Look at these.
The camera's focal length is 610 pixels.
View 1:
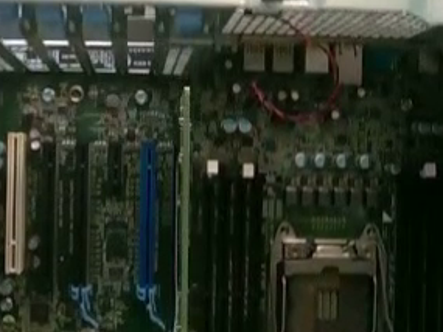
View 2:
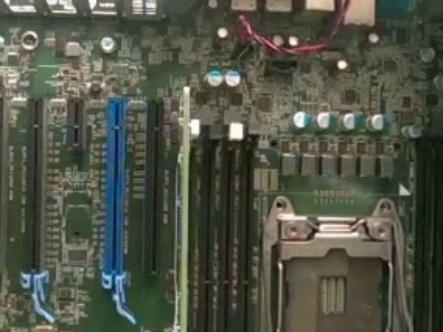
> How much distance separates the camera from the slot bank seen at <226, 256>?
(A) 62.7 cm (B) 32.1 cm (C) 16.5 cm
(B) 32.1 cm
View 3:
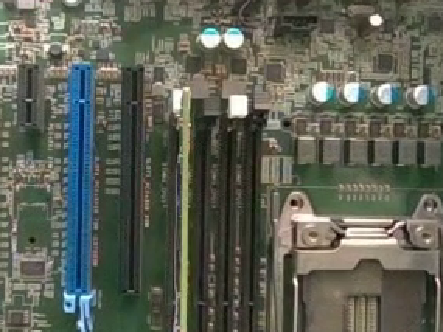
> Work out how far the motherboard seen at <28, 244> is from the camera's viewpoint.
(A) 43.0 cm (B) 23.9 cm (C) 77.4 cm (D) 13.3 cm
(B) 23.9 cm
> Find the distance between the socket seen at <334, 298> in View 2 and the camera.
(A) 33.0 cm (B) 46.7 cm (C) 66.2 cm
(A) 33.0 cm
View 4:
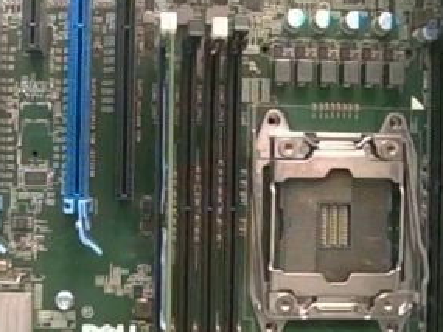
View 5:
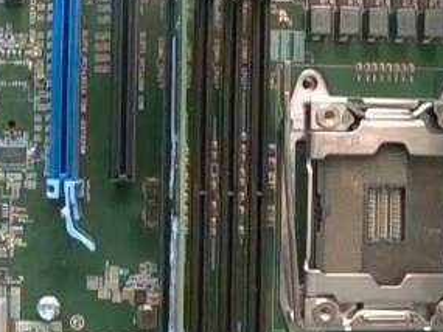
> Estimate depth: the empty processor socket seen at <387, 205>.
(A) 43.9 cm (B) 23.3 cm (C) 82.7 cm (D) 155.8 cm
(B) 23.3 cm
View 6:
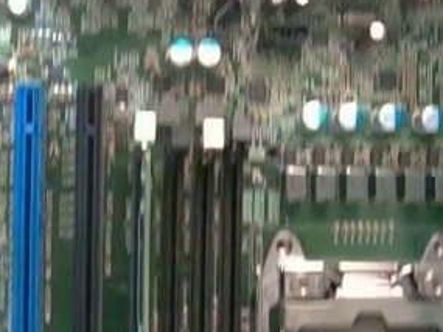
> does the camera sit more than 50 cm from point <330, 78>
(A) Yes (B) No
(B) No
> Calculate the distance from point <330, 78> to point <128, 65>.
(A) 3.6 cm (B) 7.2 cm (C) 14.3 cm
(B) 7.2 cm
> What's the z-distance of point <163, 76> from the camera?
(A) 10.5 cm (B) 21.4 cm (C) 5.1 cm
(B) 21.4 cm
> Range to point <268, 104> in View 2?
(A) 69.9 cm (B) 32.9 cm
(B) 32.9 cm
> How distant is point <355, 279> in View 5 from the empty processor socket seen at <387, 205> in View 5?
3.0 cm.
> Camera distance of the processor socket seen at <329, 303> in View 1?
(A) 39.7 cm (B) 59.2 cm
(A) 39.7 cm
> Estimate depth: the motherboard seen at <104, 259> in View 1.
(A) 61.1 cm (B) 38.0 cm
(B) 38.0 cm
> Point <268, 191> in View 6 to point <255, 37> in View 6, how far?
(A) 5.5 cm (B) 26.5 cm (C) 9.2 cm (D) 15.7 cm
(A) 5.5 cm
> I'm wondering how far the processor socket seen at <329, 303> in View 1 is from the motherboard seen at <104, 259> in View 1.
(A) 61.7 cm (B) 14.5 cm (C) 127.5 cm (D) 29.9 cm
(B) 14.5 cm
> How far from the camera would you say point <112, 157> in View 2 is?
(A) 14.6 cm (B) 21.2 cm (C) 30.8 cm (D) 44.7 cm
(C) 30.8 cm
